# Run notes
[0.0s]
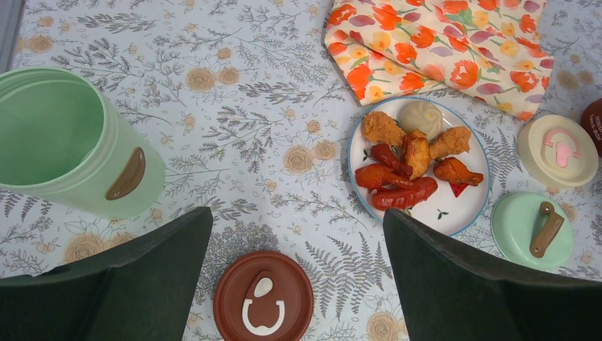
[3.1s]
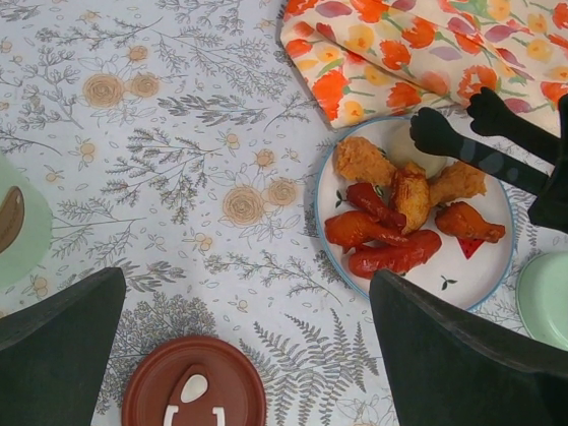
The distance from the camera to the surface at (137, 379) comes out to 0.333 m.
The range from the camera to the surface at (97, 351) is 0.120 m.
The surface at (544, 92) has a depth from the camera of 0.486 m.
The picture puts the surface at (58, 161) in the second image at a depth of 0.393 m.
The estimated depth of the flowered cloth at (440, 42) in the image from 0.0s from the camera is 0.444 m.
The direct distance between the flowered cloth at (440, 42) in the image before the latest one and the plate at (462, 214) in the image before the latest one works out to 0.249 m.
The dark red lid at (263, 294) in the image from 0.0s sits 0.345 m from the camera.
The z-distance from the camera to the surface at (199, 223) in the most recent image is 0.403 m.
